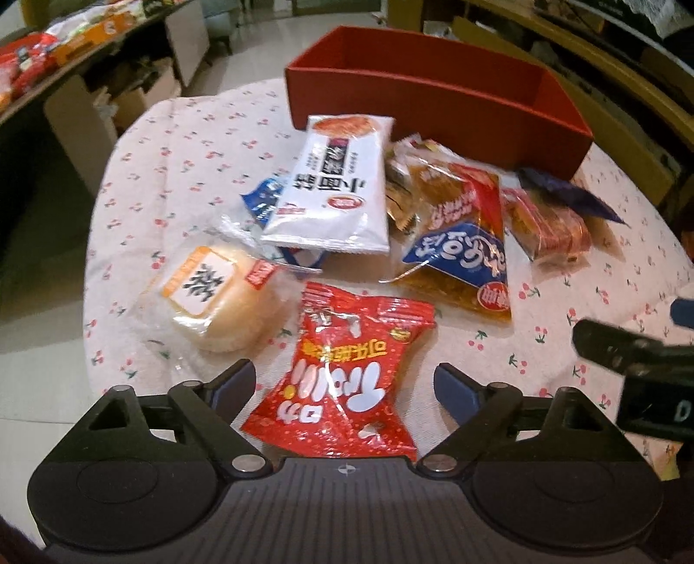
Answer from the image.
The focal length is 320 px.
* **distance camera to the spot at pixel 623,237:** 23.2 cm
* **the spot at pixel 346,427 distance from viewpoint:** 13.9 cm
* **farther item, the spot at pixel 185,209 vs the spot at pixel 296,138:** the spot at pixel 296,138
* **the spot at pixel 205,436 camera depth:** 6.7 cm
* **the spot at pixel 266,406 depth from viewpoint:** 14.3 cm
* **viewer distance to the spot at pixel 317,151:** 20.9 cm
